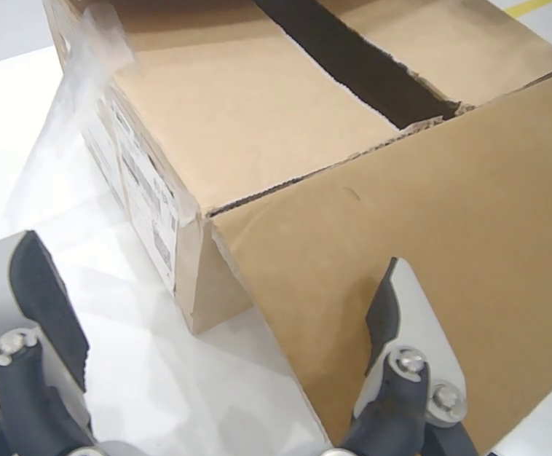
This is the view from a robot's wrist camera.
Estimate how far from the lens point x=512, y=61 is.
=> Depth: 0.256 m.
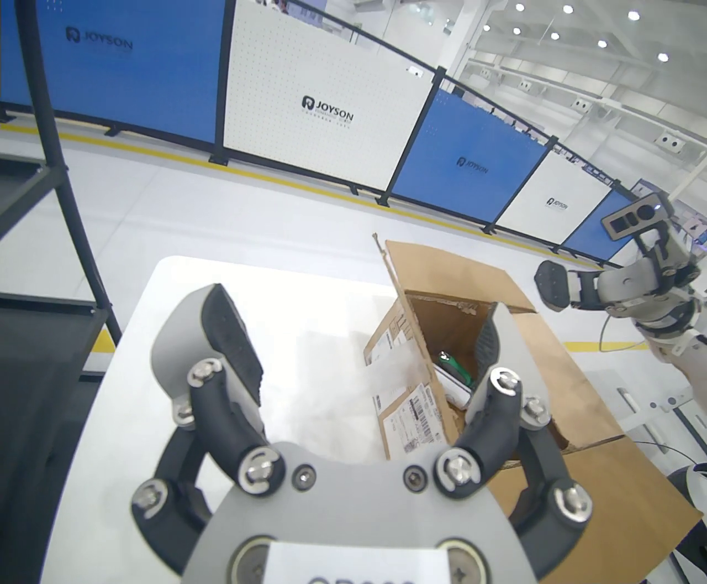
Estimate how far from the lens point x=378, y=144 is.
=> Depth: 2.288 m.
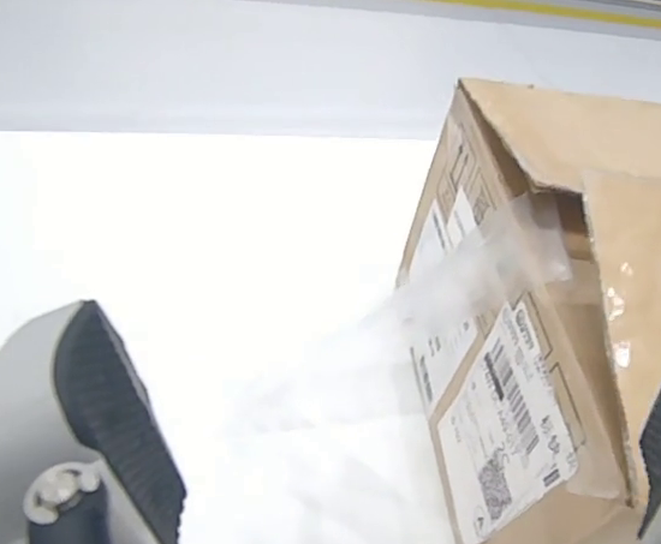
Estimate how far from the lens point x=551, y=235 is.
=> Depth: 0.235 m.
